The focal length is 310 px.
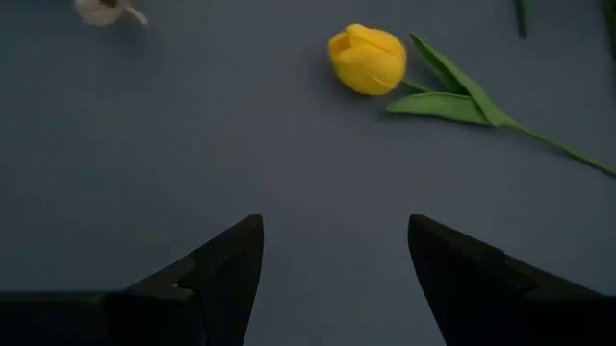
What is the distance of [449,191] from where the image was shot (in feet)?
0.676

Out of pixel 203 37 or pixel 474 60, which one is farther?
pixel 474 60

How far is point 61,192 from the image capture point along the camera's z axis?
0.422 ft

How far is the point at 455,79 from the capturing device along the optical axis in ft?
0.680

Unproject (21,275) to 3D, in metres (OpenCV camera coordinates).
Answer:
(-0.111, 0.039, 0.119)

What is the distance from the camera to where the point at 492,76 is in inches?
9.61

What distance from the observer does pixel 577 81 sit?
28.7 cm

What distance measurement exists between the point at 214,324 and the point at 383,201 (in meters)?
0.137

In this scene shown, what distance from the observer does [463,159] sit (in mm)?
216

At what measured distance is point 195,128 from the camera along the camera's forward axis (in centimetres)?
15.4

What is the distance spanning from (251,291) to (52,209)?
0.098 metres

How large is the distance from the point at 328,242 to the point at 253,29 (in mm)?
126

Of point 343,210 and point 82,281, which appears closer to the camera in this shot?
point 82,281

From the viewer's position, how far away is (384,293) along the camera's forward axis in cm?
17.5

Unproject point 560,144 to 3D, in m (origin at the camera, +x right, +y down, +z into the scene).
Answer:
(0.206, -0.026, 0.254)

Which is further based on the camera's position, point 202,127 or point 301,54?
point 301,54

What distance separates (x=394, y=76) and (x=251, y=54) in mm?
79
